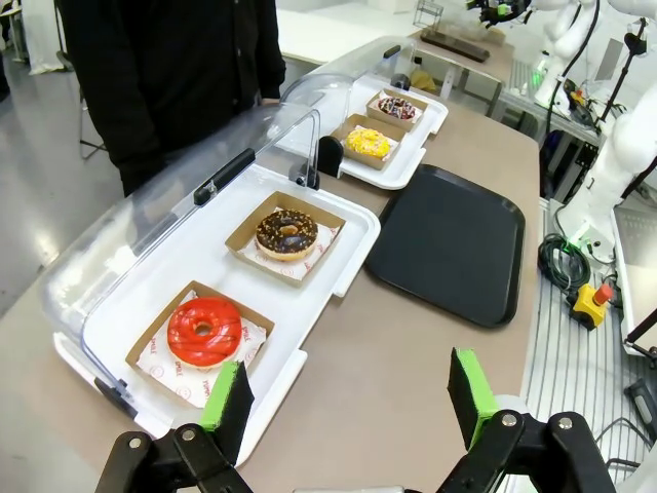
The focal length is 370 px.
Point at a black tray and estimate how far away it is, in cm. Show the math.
Position in the image: (449, 243)
Edge pixels: (381, 211), (520, 274)
Span in the image = sqrt((520 - 381)^2 + (274 - 211)^2) = 153 px
Actual span ≈ 26.7 cm
Depth = focal length * actual span / span in the image = 370 * 26.7 / 153 = 64.6 cm
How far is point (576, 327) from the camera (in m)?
0.634
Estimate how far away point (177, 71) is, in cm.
50.5
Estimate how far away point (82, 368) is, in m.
0.363
